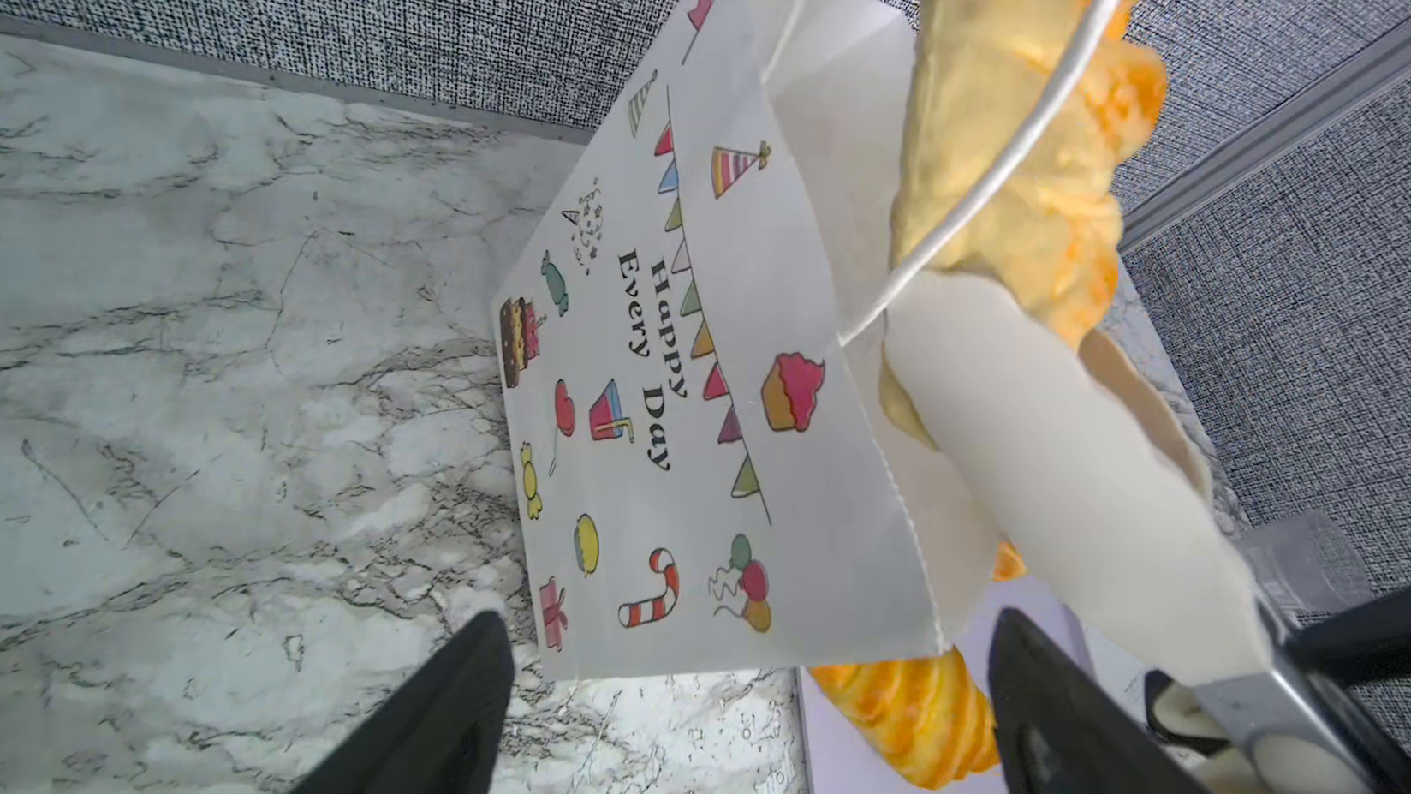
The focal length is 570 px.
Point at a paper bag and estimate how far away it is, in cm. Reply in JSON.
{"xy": [747, 528], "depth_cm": 16.6}
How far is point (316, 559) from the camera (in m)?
0.299
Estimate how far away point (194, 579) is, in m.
0.277
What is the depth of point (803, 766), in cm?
35.6
